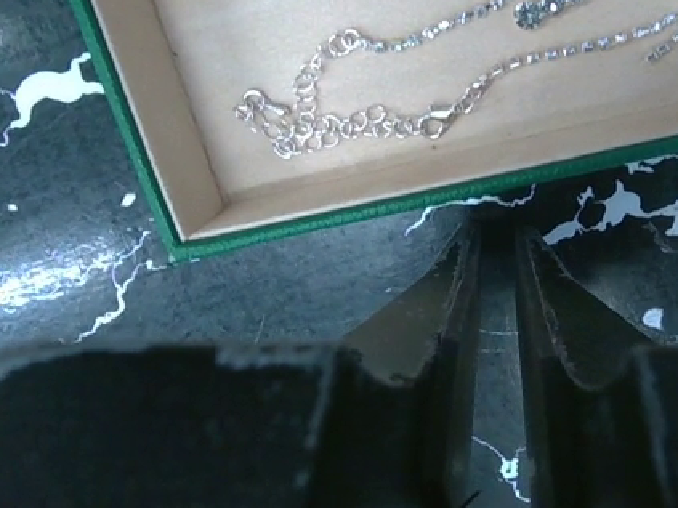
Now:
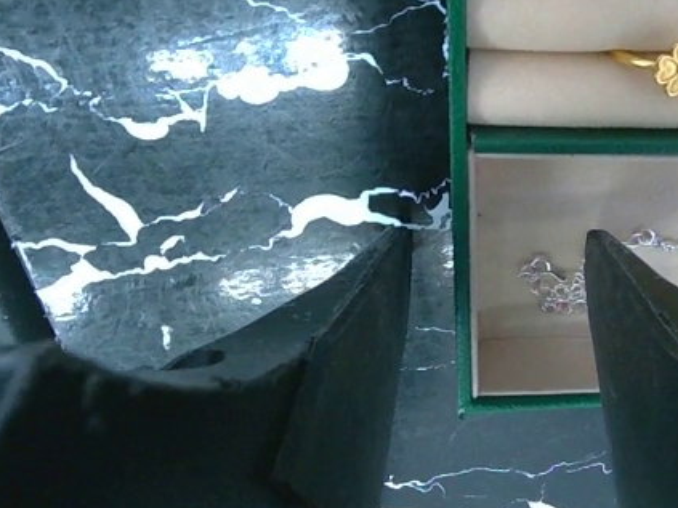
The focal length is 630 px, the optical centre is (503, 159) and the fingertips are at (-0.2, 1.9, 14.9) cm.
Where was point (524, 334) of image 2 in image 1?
[272, 191]
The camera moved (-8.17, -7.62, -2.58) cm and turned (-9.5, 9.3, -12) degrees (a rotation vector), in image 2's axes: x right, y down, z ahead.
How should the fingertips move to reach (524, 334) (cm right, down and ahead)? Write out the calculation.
Same point in image 1: (272, 191)
Lens distortion: small
With the camera's turn undone = (272, 191) rotated by (9.5, -9.3, 12) degrees = (154, 20)
Shift in x = 154 - 524 = -370 px
Pixels from centre = 154 - 503 = -349 px
Depth = (focal length * move right - pixels from centre * move ahead) / shift = (630 * (-8.17) - (-349) * (-2.58)) / (-370) = (-5147.1 - 900.42) / (-370) = -6047.52 / (-370) = 16.3 cm
Right of the camera = (x - centre x) * depth / focal length = (524 - 503) * 16.3 / 630 = 0.5 cm
Down from the camera = (y - centre y) * depth / focal length = (334 - 159) * 16.3 / 630 = 4.5 cm
From the fingertips = (right, down, depth) - fingertips = (0.5, 4.5, 16.3) - (-0.2, 1.9, 14.9) = (0.7, 2.6, 1.4) cm
Would the fingertips close on that exact spot? no
